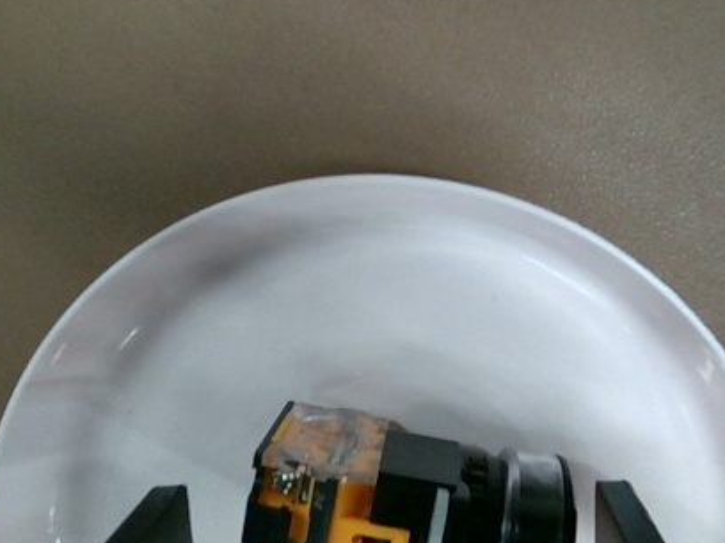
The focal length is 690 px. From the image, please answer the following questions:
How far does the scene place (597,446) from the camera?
0.16 meters

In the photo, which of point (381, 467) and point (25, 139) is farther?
point (25, 139)

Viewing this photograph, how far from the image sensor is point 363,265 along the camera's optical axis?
160 millimetres

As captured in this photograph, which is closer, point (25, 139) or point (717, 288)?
point (717, 288)

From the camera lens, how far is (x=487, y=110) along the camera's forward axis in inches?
6.20

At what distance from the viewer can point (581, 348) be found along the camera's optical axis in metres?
0.15

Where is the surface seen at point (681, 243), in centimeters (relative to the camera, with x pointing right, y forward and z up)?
(7.5, 15.5, 0.6)

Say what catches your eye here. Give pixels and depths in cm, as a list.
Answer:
- orange switch (398, 536): 13.3 cm

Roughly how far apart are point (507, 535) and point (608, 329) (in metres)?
0.05

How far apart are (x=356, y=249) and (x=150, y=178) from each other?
0.178 feet

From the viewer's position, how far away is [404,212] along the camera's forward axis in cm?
15.3

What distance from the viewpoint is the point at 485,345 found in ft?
0.52

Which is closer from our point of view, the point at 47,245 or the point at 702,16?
the point at 702,16

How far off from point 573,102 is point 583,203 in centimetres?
2.4

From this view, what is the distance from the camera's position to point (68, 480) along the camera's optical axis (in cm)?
17.5

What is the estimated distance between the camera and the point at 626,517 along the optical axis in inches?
5.03

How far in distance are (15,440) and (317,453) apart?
0.07 m

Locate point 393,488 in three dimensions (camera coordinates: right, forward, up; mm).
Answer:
(6, 134, -42)
